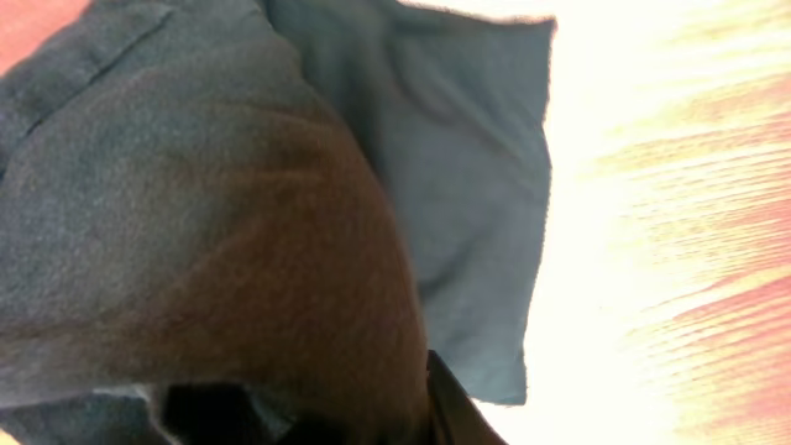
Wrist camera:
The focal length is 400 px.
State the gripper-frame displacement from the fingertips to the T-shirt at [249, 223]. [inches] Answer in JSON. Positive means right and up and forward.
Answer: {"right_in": -2, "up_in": 0, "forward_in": 2}
